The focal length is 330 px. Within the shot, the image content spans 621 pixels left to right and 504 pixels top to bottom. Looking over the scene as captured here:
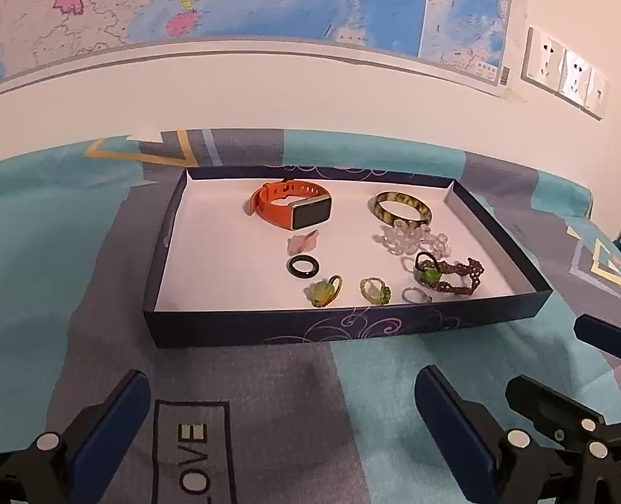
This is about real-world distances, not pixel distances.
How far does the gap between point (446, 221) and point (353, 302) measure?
0.567 ft

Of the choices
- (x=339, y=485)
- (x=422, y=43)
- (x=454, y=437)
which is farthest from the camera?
(x=422, y=43)

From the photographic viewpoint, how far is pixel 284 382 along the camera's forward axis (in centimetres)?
17.0

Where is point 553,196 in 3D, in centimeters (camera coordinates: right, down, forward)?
(43.8, -10.9, 47.0)

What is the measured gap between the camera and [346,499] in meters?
0.121

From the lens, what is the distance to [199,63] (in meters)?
0.311

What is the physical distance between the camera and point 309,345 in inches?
7.57

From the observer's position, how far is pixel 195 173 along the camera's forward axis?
0.300m

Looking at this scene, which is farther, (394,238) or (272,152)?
(272,152)

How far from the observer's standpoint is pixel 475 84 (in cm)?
37.0

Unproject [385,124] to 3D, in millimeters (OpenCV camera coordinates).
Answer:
(98, -162, 393)

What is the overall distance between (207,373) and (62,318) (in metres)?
0.113

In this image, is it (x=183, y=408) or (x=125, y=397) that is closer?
(x=125, y=397)

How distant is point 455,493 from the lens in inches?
4.87

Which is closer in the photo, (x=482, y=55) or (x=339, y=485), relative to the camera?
(x=339, y=485)

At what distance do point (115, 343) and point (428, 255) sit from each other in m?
0.232

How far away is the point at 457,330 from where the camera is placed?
21.5 centimetres

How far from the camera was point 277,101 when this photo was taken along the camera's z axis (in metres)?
0.356

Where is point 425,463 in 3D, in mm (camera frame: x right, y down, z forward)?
(62, 107, 138)

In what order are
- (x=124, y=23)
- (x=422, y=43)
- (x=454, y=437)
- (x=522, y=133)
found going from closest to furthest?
(x=454, y=437)
(x=124, y=23)
(x=422, y=43)
(x=522, y=133)

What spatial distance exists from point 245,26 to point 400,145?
0.775ft

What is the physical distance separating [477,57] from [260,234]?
1.229ft

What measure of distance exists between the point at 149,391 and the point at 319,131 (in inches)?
13.80
